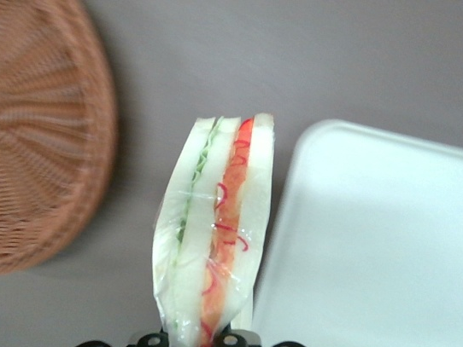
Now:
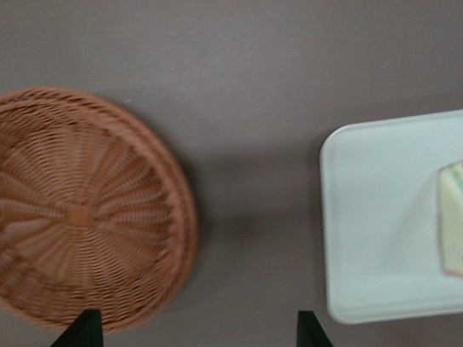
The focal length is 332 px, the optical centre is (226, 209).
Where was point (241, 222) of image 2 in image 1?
hidden
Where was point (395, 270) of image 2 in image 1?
[338, 323]
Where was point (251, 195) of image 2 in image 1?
hidden
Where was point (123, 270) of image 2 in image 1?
[9, 203]
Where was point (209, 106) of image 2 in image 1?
[185, 35]
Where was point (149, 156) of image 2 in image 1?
[73, 53]
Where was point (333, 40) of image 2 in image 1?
[365, 10]
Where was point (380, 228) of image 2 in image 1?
[338, 266]
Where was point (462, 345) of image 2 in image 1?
out of view
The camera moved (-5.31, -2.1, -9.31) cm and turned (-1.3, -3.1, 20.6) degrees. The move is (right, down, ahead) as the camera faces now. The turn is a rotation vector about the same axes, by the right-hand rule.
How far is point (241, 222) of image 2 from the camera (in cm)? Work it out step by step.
In image 1: hidden, so can't triangulate
Depth by eye ≈ 42.2 cm
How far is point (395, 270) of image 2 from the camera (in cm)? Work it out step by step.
In image 1: (338, 323)
Lens distortion: small
Without the rotation = (338, 323) rotated by (1.3, 3.1, -20.6) degrees = (390, 267)
Disparity in x = 390 − 395 = -5 px, too small to triangulate
Depth by eye ≈ 43.6 cm
